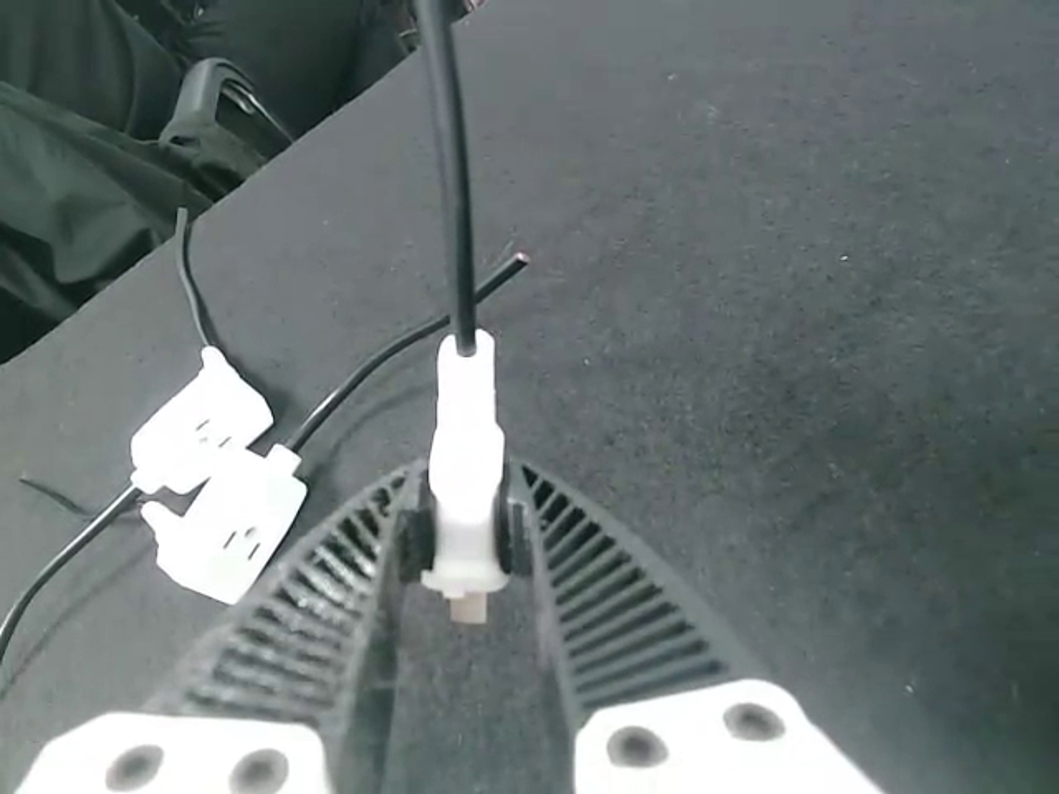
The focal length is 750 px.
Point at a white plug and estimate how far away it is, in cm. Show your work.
Pixel: (215, 550)
Edge pixels: (175, 579), (257, 455)
Apparent span = sqrt((257 - 175)^2 + (579 - 455)^2) = 149 px
Real span ≈ 4.9 cm
Distance = focal length * real span / apparent span = 750 * 4.9 / 149 = 24.7 cm
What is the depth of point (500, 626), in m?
0.21
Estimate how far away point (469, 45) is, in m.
0.36
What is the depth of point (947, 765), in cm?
15.5
